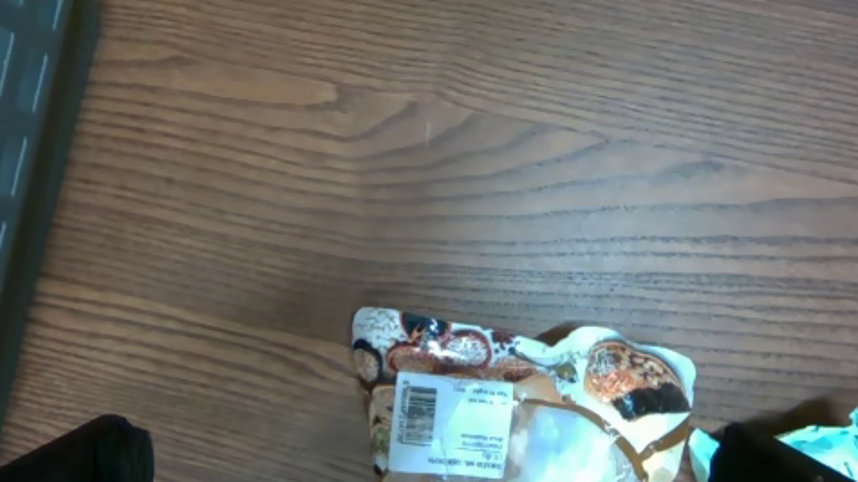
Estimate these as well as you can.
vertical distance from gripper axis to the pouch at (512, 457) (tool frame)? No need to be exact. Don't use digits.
Down by one hundred eighteen millimetres
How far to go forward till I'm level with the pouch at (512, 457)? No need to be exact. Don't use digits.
One hundred twelve millimetres
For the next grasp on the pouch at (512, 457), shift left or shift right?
Right
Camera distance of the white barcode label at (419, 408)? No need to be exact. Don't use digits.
Two hundred forty-two millimetres
